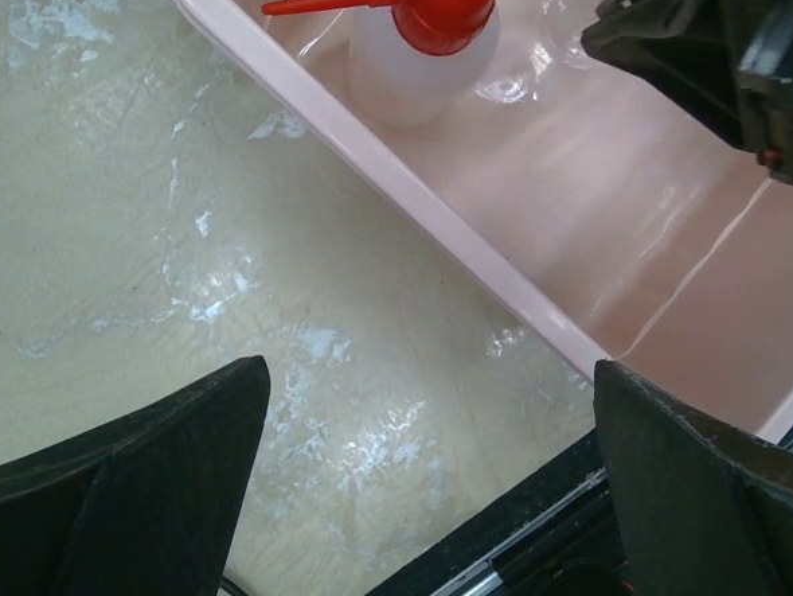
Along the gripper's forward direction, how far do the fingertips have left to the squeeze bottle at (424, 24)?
That'd be 0.11m.
